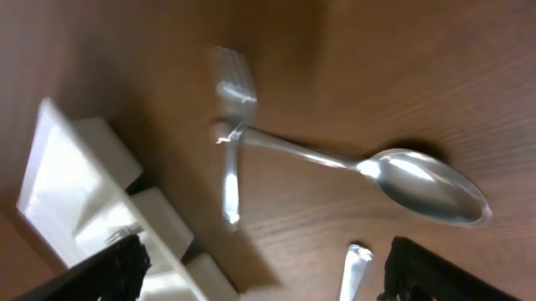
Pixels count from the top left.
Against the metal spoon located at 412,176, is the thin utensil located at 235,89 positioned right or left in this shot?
left

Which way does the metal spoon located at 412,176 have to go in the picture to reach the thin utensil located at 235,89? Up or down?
up

